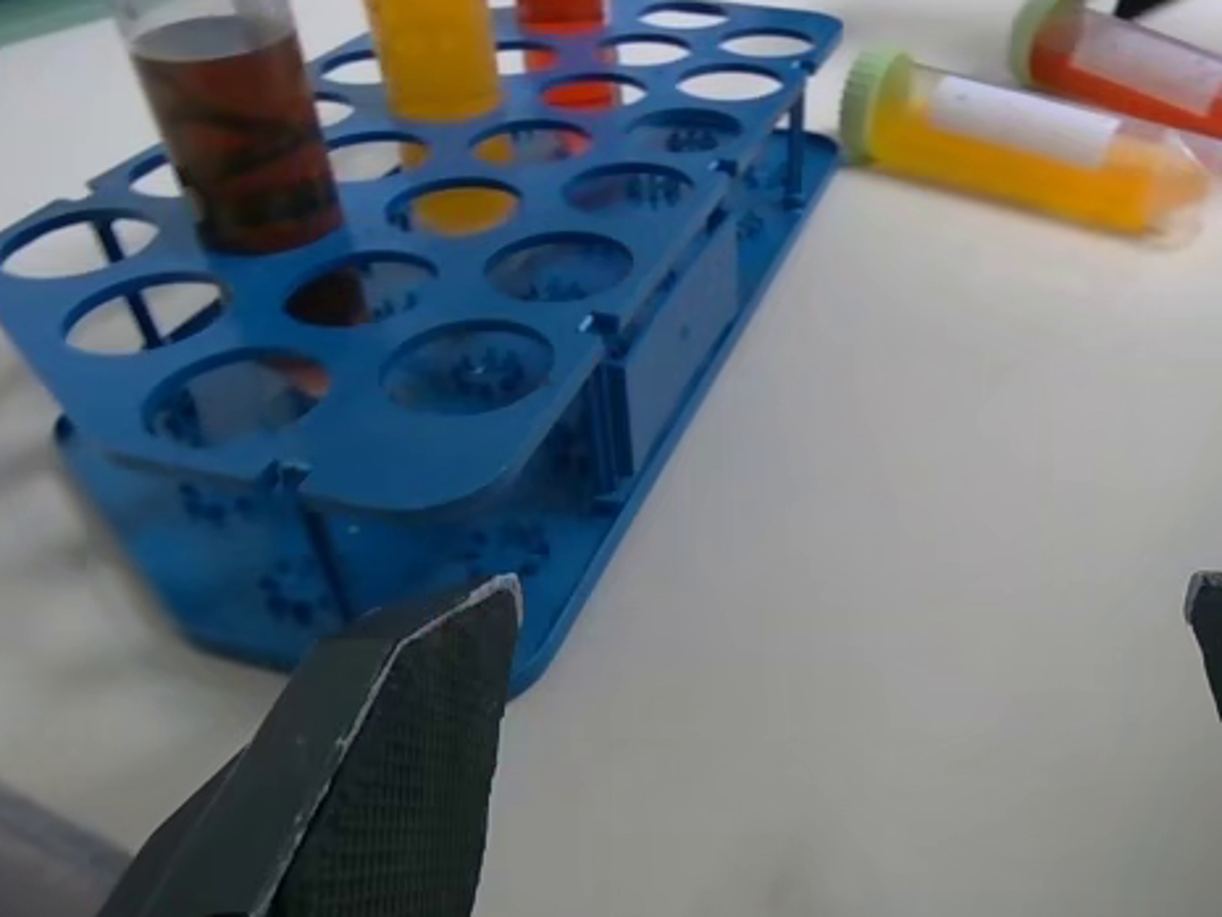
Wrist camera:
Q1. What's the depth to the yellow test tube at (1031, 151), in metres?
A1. 0.308 m

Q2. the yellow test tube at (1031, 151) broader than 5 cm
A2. no

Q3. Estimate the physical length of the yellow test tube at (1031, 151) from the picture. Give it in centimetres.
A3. 11.2 cm

